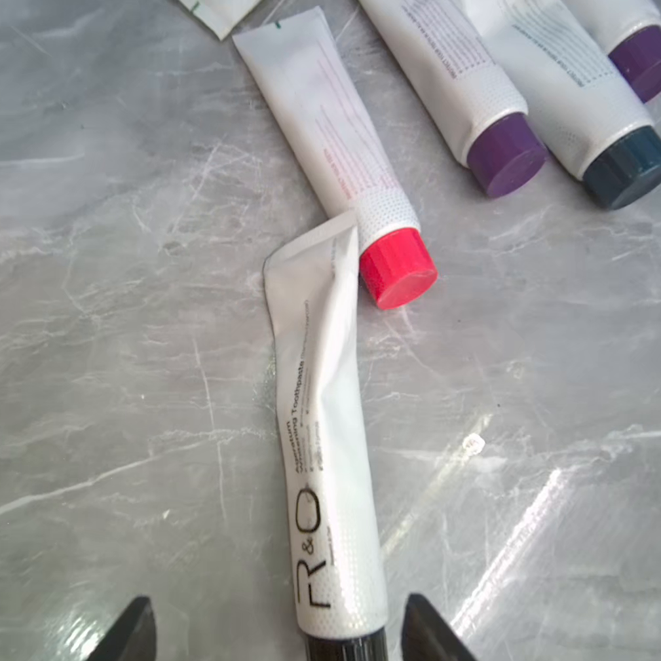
Question: Give me the width of the pale toothpaste tube at (287, 51), please. [centimetres]
Answer: 3.5 cm

Question: Could you work out the distance between the white toothpaste tube at (466, 92) and the pale toothpaste tube at (287, 51) (centimetres)?
Answer: 9.2 cm

